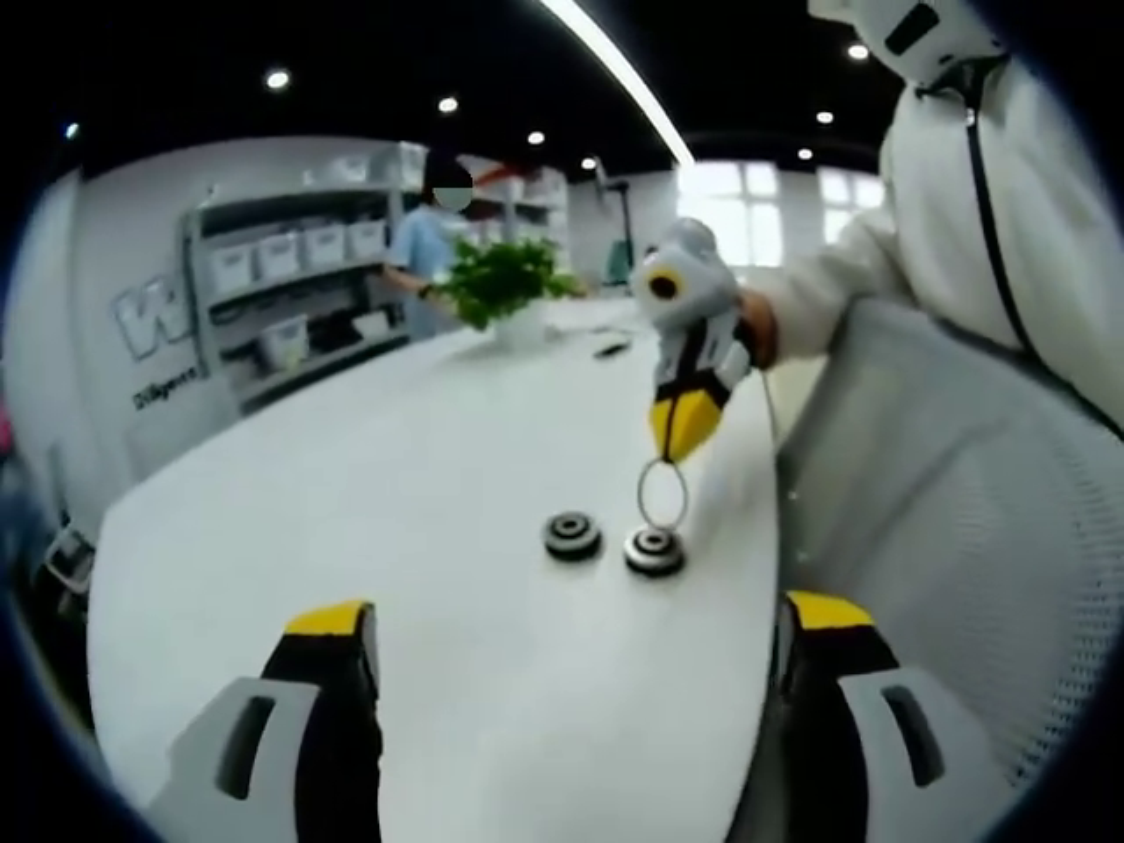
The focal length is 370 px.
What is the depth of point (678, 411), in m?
0.243
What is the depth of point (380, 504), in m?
0.351
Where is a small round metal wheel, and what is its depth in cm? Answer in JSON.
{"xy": [571, 534], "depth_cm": 26.5}
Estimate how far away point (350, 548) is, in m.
0.287
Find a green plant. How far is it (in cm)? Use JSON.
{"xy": [497, 280], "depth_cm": 85.3}
